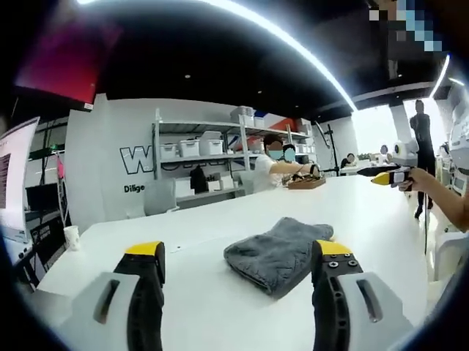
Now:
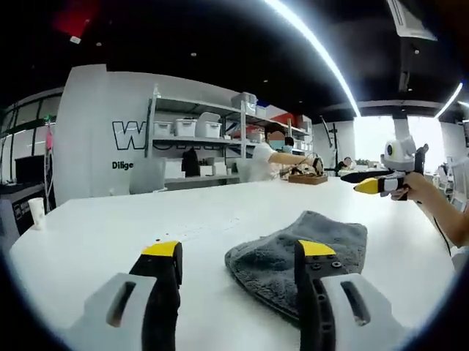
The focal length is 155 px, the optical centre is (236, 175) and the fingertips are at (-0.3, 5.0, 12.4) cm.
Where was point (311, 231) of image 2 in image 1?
[283, 232]
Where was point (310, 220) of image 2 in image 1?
[284, 224]
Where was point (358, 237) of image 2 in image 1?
[316, 235]
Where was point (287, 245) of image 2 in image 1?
[261, 242]
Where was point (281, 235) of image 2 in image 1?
[258, 235]
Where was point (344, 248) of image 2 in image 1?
[303, 243]
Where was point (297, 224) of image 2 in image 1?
[275, 227]
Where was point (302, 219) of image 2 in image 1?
[279, 224]
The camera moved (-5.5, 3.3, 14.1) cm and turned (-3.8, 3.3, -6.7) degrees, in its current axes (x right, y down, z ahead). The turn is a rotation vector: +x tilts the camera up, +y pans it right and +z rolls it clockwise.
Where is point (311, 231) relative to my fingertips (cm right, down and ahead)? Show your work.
Same point in image 1: (283, 232)
Lens distortion: too large to triangulate
Estimated depth ≈ 25.0 cm
Right of the camera ≈ 13.9 cm
Down from the camera ≈ 10.5 cm
Offset = (right, down, depth) − fingertips = (13.9, 10.5, 25.0) − (-0.3, 5.0, 12.4) = (14.2, 5.5, 12.6) cm
Between the fingers? no
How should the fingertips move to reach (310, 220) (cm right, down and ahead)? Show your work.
Same point in image 1: (284, 224)
Lens distortion: too large to triangulate
Estimated depth ≈ 29.0 cm
Right of the camera ≈ 15.4 cm
Down from the camera ≈ 9.6 cm
Offset = (right, down, depth) − fingertips = (15.4, 9.6, 29.0) − (-0.3, 5.0, 12.4) = (15.7, 4.6, 16.6) cm
Between the fingers? no
